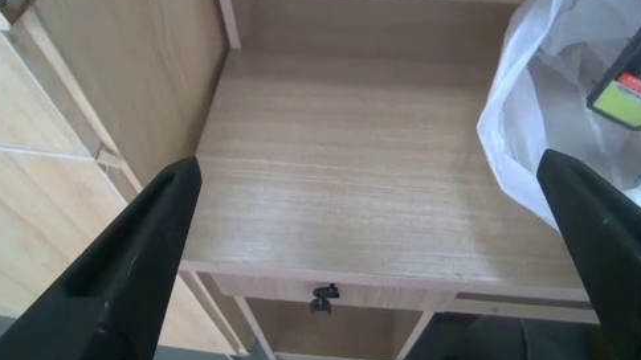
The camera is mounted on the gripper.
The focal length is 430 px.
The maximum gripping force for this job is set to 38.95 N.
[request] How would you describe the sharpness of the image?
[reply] Somewhat soft and slightly blurred.
[request] Relative to the camera, is the surface at (293,95) farther off than the surface at (131,138)? Reply YES or NO.
[reply] YES
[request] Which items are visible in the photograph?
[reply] The view shows light wooden furniture with a flat surface, a white translucent plastic bag, a dark item with a red and yellow-green label, a small black fitting, and two black gripper fingers.
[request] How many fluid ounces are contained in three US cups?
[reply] Three US cups contain 24 US fluid ounces.
[request] From the bag seen at (566,113), how far is the surface at (582,131)? (Unit: cm) Number only.
[reply] 3.2
[request] Give the depth of the surface at (582,131) relative to the camera. (Unit: cm) Number only.
[reply] 53.8
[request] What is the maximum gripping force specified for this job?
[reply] 38.95 N.
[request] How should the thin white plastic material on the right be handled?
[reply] It should be grasped gently and lifted slowly so that it does not tear or spill its contents.
[request] what is distance of the bag seen at (566,113) to the camera
(Unit: cm) Number only.
[reply] 55.4
